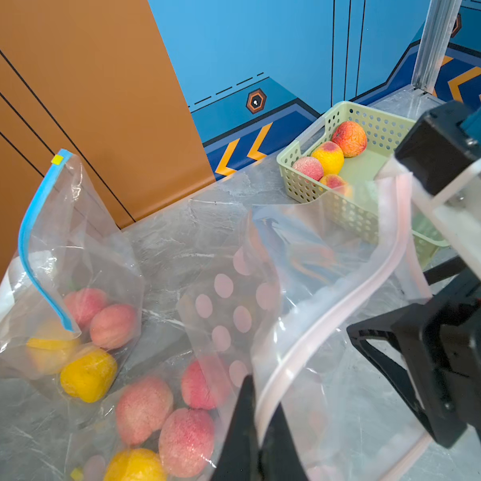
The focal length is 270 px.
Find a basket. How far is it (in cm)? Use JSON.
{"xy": [387, 127], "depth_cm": 51.0}
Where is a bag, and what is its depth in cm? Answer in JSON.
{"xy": [64, 316], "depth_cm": 25.7}
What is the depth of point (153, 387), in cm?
33.5
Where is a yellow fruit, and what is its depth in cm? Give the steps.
Position in the image: (136, 465)
Endpoints: (108, 464), (161, 464)
Size in the image = 161 − 108 = 53 px
Actual size ≈ 5.8 cm
Distance from the camera = focal length × actual size ÷ size in the image = 270 × 5.8 ÷ 53 = 29.5 cm
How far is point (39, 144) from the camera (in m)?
0.432
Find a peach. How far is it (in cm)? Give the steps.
Position in the image: (350, 137)
Endpoints: (339, 125), (361, 152)
Size in the image = √((361 − 339)² + (152 − 125)²) = 35 px
Actual size ≈ 6.7 cm
Distance from the camera = focal length × actual size ÷ size in the image = 270 × 6.7 ÷ 35 = 51.7 cm
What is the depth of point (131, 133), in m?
0.485
